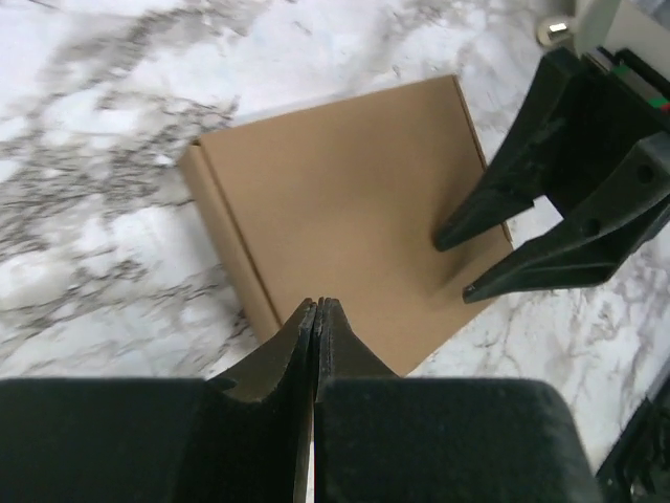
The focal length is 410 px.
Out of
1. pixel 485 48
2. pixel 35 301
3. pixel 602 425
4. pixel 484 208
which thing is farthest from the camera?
pixel 602 425

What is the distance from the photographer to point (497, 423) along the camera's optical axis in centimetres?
3.1

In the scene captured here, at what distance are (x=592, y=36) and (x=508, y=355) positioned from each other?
0.315 metres

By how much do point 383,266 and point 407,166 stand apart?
0.219 ft

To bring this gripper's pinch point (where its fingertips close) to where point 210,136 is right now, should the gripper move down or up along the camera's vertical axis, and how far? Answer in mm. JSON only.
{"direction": "up", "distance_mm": 74}

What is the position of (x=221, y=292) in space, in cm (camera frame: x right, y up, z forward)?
(-6.3, -1.9, 21.9)

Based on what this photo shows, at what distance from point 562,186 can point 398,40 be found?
0.534ft

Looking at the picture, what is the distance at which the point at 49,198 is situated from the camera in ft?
0.594

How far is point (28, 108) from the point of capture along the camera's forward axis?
0.590ft

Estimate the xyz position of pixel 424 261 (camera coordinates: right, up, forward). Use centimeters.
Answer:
(5.3, -0.3, 25.5)

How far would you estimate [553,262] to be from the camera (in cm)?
21.5

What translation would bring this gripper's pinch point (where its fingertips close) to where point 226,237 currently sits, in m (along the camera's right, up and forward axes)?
(-0.047, 0.028, 0.048)

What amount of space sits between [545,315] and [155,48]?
0.371 m

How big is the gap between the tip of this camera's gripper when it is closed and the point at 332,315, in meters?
0.028

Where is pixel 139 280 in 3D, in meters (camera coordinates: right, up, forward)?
(-0.097, -0.011, 0.198)

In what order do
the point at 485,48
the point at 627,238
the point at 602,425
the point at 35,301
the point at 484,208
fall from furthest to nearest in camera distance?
1. the point at 602,425
2. the point at 485,48
3. the point at 484,208
4. the point at 627,238
5. the point at 35,301

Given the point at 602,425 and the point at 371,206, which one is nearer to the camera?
the point at 371,206

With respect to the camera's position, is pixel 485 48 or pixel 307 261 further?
pixel 485 48

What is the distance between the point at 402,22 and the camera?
31.1 centimetres

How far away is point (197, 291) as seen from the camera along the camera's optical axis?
0.697 feet

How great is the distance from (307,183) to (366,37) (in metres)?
0.145

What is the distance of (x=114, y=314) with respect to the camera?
191mm

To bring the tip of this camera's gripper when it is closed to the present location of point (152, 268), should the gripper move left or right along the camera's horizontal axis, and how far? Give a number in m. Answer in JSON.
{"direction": "left", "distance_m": 0.085}

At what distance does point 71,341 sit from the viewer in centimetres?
18.1

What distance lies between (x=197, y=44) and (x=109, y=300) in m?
0.144

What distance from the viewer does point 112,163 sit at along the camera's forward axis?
0.196 meters
